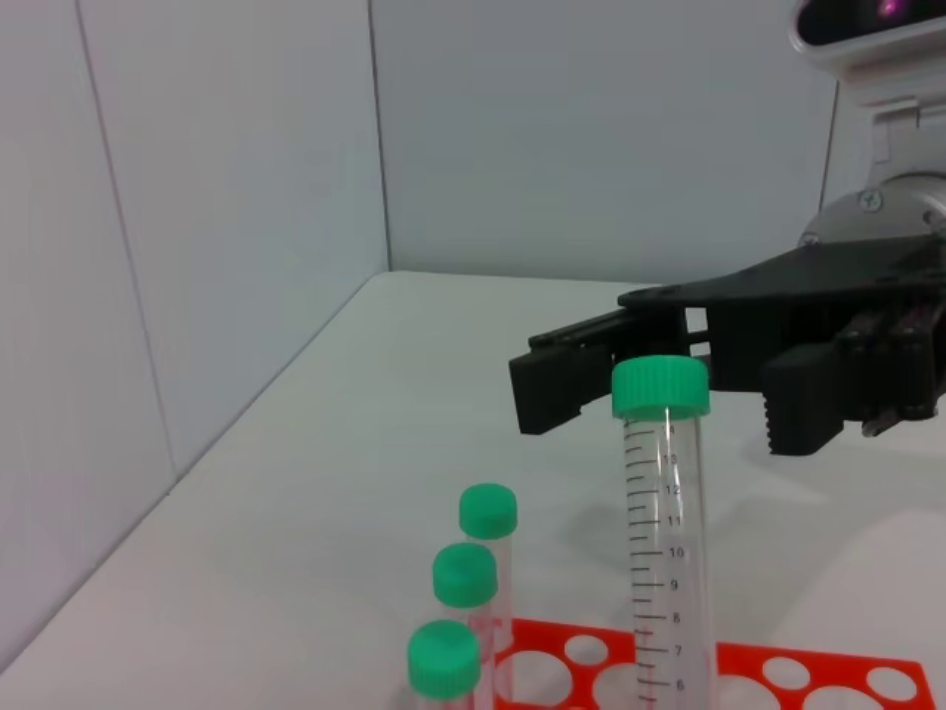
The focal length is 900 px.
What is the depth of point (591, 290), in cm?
78.2
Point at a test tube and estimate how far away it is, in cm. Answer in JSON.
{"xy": [445, 647], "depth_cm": 25.3}
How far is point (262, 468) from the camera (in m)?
0.544
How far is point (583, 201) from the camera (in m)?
0.784
